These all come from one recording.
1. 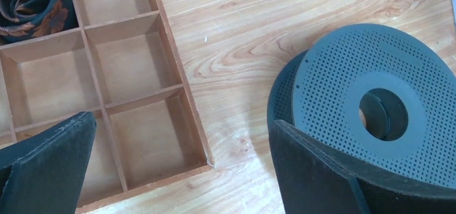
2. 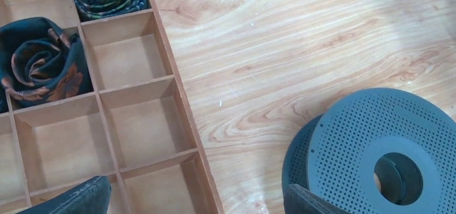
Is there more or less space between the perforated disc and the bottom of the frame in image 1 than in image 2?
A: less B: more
B
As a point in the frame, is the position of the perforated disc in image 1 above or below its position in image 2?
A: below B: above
B
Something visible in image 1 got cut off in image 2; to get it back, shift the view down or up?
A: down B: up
A
